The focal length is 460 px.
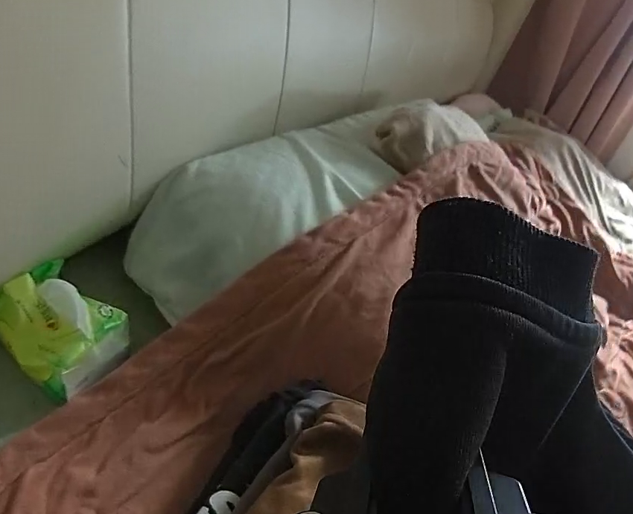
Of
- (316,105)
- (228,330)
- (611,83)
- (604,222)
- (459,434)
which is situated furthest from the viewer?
(611,83)

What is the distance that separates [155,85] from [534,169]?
0.753m

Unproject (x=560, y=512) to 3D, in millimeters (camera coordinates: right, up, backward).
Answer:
(64, -69, -98)

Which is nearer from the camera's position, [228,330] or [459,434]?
[459,434]

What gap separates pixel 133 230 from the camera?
0.465m

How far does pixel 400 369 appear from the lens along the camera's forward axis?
0.093 metres

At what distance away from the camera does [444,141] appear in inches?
23.83

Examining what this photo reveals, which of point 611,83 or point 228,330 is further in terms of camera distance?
point 611,83

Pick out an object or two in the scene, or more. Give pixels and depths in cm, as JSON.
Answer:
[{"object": "ribbed cuff", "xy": [503, 248], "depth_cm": 10.0}, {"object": "pale green pillow", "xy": [264, 203], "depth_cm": 45.0}, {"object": "green tissue pack", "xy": [56, 329], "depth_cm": 33.1}]

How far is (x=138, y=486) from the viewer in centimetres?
29.4

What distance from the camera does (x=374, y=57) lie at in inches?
28.47

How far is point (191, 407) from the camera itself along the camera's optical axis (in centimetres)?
35.3

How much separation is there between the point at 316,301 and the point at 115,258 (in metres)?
0.228

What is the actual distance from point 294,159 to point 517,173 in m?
0.357

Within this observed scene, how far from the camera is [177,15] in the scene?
1.223 ft

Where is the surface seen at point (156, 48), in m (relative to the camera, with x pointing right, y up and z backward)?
(-0.153, 0.190, -0.371)

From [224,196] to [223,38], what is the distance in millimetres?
167

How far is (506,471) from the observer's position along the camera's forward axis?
110mm
